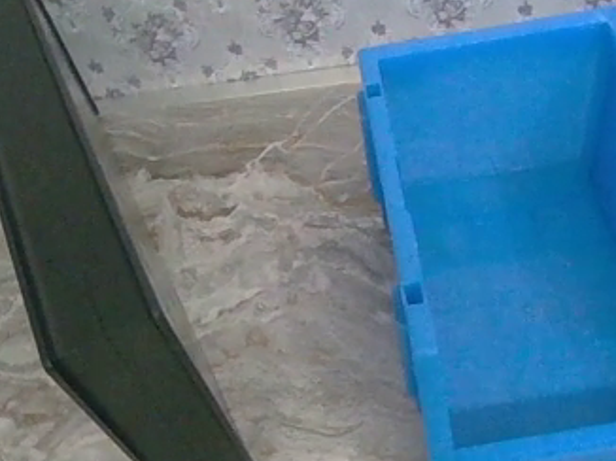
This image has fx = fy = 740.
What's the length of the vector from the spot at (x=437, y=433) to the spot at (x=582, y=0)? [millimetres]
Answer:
408
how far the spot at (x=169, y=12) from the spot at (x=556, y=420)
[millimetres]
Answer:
411
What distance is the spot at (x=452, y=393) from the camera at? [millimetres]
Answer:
406
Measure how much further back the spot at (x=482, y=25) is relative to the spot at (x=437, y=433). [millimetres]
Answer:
280
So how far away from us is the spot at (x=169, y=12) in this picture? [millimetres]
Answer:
587
